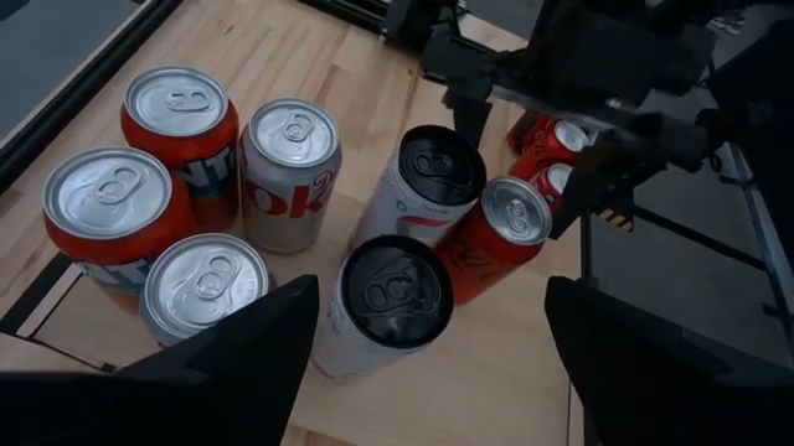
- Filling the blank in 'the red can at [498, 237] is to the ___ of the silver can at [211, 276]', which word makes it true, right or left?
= right
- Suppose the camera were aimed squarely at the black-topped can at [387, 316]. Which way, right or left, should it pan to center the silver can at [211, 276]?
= left
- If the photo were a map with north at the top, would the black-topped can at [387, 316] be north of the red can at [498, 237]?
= no
